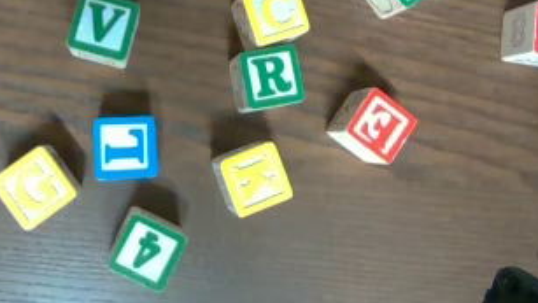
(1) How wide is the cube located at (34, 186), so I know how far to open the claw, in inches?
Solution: 1.3
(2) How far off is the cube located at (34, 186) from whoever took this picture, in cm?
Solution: 27.1
